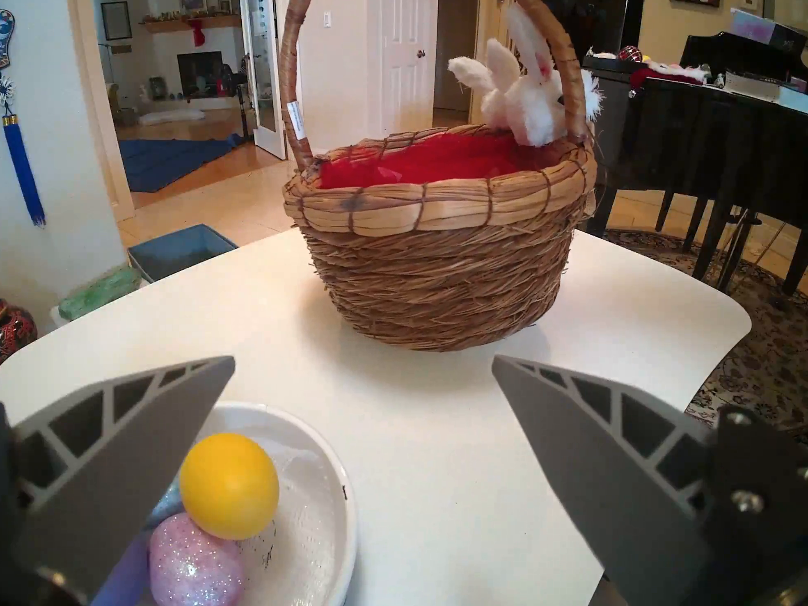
### If the pink glitter egg near (196, 567) were pushed sideways until it fit snugly against the white plush bunny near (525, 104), which way would it travel in the photo, right or left?
right

### To nest the black piano onto the pink glitter egg near (196, 567), which horizontal direction must the black piano move as the camera sees it: right or left?
left

### From the camera's angle, does the yellow egg near (229, 479) head right if it's pushed at the white plush bunny?
yes

### Which of the pink glitter egg near (196, 567) or the black piano would a ball rolled straight from the camera at constant speed take longer to hit, if aimed at each in turn?
the black piano

### Is the horizontal gap from the black piano to the right edge bigger than half the image width?
no

